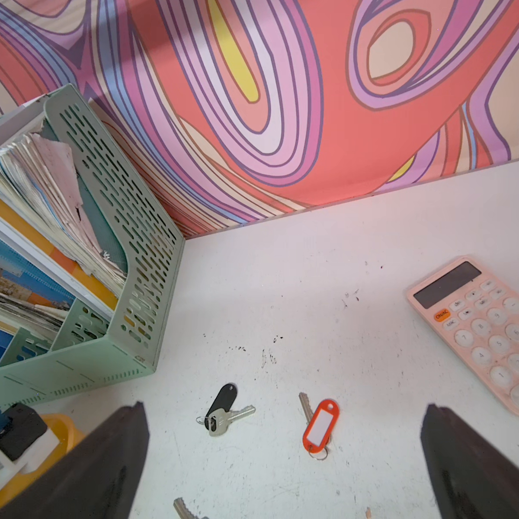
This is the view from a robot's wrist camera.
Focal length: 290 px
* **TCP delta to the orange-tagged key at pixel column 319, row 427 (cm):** right: 2.8, down: 17.8 and forward: 12.5
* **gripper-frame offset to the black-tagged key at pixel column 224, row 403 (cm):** left: 7.6, down: 19.8 and forward: 16.6
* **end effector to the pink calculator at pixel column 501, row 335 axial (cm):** 15.9
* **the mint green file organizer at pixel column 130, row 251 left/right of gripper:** left
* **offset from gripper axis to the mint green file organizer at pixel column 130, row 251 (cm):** left: 22.8 and down: 8.8
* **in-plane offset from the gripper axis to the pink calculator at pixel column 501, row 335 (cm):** right: 20.3 and down: 9.9
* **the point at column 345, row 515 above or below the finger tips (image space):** below
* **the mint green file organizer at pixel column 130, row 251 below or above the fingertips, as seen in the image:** above
